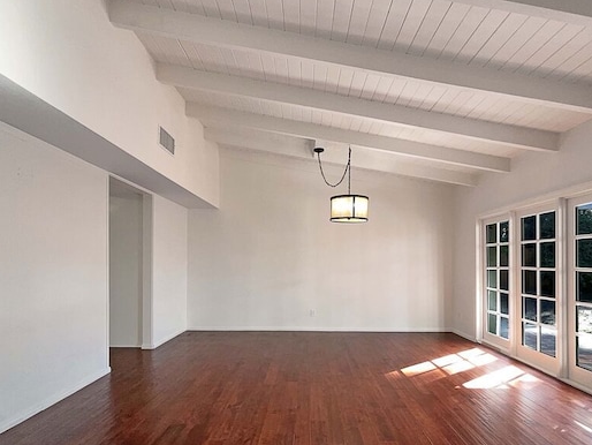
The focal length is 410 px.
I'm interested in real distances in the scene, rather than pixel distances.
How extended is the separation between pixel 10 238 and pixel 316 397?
2.87 meters

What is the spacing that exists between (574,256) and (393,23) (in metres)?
3.04

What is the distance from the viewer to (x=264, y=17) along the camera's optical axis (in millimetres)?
3230

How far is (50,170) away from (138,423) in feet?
7.47

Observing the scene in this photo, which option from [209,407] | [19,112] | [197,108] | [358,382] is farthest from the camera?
[197,108]

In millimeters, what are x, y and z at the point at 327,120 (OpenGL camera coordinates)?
(402, 1271, -5270)

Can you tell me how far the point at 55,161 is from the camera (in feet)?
12.4

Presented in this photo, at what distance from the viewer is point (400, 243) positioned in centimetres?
750

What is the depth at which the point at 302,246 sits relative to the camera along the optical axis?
24.7ft

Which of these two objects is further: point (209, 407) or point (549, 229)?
point (549, 229)

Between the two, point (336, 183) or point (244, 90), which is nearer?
point (244, 90)

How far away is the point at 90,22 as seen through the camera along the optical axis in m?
3.11

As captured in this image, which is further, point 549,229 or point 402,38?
point 549,229

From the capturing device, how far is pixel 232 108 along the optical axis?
18.3 ft

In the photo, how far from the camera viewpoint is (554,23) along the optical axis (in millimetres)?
2706

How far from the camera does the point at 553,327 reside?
4474mm

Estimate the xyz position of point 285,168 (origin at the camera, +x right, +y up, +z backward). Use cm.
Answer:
(-19, 96, -759)

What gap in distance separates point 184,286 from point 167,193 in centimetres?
214

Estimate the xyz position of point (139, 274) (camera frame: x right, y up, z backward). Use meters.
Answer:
(-2.29, -0.78, -6.11)

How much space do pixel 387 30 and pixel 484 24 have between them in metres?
0.66

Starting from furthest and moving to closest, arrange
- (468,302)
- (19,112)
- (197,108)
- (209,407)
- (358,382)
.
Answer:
(468,302)
(197,108)
(358,382)
(209,407)
(19,112)

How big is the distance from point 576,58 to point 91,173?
14.5 feet

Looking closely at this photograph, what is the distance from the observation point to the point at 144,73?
4.09 meters
